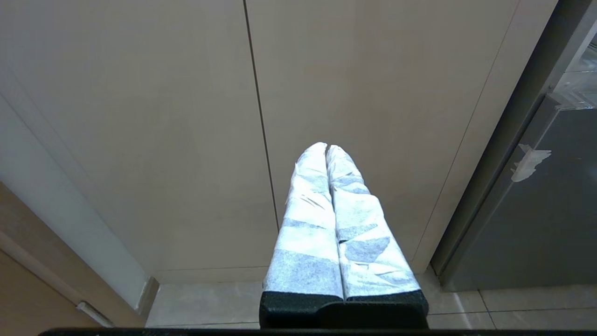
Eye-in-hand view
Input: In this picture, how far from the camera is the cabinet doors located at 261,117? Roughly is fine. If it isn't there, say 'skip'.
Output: Approximately 630 mm.
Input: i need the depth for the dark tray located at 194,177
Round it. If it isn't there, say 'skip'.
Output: skip
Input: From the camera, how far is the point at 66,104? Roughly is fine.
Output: Approximately 567 mm.
